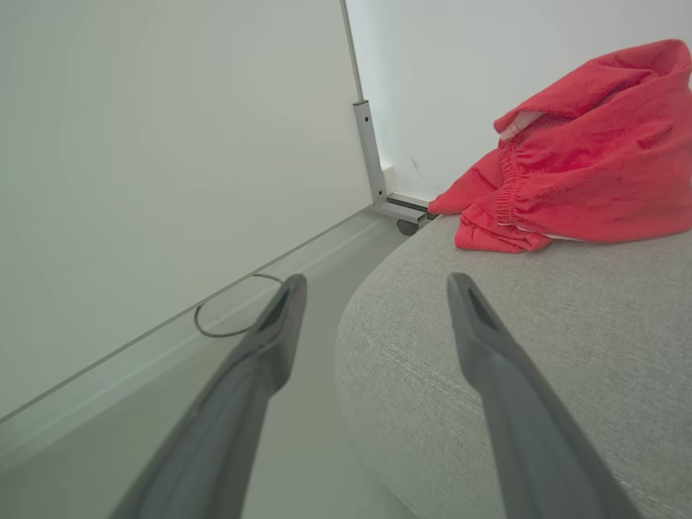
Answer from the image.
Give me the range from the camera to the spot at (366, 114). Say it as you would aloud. nine hundred forty-three millimetres
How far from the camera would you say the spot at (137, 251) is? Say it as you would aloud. seven hundred seventeen millimetres
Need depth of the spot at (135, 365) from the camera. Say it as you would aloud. seven hundred sixty-five millimetres
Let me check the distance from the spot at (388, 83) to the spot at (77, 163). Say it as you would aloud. seven hundred forty-eight millimetres
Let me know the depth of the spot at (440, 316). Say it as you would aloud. two hundred ninety-one millimetres
